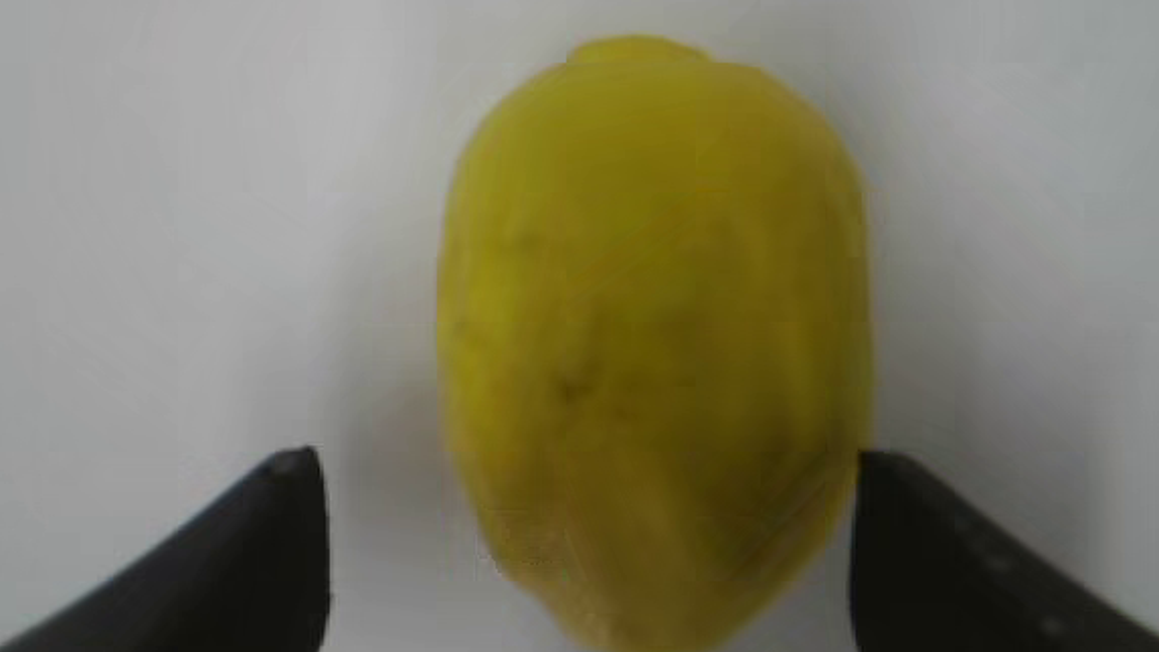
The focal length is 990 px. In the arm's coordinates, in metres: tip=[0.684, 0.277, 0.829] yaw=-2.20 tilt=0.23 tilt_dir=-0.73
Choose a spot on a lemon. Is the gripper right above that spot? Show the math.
Lemon: at (652, 349)
Where the gripper would land: (590, 530)
Offset right in the picture ≈ 0.006 m
Offset up in the picture ≈ 0.026 m
Picture right, in the arm's axes = (cos(yaw), sin(yaw)) = (cos(-2.20), sin(-2.20)) = (-0.589, -0.808)
Picture up, in the arm's axes = (-sin(yaw), cos(yaw)) = (0.808, -0.589)
Move = offset right * picture right + offset up * picture up = 0.006 * (-0.589, -0.808) + 0.026 * (0.808, -0.589) = (0.017, -0.020) m
New position = tip + move = (0.684, 0.277) + (0.017, -0.020) = (0.701, 0.257) m
Distance to move = sqrt(0.017^2 + (-0.020)^2) = 0.026 m
Lined up (within 0.02 m)? 0.026 >= 0.02, so no
